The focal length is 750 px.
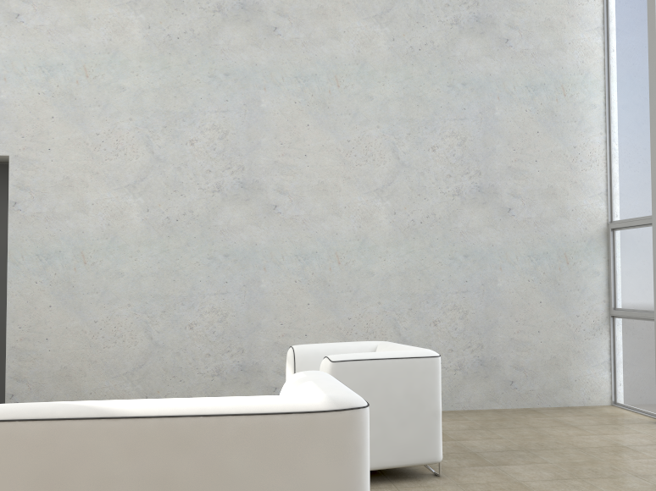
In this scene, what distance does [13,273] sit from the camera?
5.89m

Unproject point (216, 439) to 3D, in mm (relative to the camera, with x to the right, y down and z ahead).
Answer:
(-358, 625, 2415)

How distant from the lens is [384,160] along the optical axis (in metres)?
6.39

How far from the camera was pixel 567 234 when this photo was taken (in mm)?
6623

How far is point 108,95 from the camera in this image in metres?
6.06

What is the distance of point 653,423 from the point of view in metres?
5.76

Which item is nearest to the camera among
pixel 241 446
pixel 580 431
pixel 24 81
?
pixel 241 446

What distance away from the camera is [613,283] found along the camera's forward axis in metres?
6.63

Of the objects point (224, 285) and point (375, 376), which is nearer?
point (375, 376)

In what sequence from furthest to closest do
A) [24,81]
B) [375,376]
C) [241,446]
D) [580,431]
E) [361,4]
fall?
1. [361,4]
2. [24,81]
3. [580,431]
4. [375,376]
5. [241,446]

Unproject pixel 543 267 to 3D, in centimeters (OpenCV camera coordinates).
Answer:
(189, 20, 657)

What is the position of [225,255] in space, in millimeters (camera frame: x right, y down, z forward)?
(-841, 80, 6149)

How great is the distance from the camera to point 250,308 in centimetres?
616

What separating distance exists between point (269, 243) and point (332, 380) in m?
3.33

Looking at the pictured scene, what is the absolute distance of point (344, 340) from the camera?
20.6 ft

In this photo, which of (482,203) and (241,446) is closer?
(241,446)

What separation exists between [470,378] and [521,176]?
1.82 meters

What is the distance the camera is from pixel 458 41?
6.55 m

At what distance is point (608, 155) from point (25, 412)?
5.72 metres

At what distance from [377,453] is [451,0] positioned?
13.8 ft

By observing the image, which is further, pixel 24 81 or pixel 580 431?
pixel 24 81

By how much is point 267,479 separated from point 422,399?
186 cm

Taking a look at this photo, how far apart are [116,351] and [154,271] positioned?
702mm
